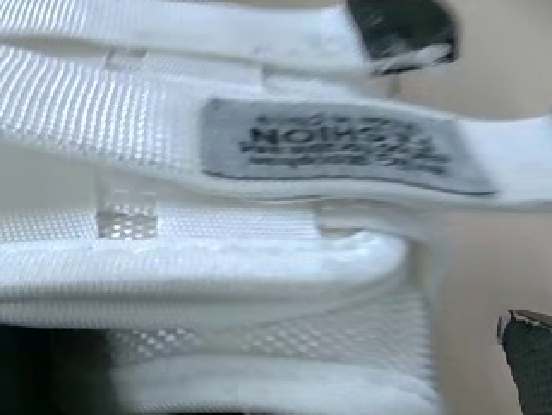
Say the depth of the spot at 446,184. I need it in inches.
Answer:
3.4 inches
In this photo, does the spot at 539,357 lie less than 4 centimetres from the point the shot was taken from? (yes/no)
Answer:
No
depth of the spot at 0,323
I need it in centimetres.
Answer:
7.1 centimetres
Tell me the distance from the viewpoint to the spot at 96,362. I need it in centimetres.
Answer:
7.6 centimetres
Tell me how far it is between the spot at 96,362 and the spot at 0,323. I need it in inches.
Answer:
0.5 inches
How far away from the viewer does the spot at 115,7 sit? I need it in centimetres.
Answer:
11.5 centimetres
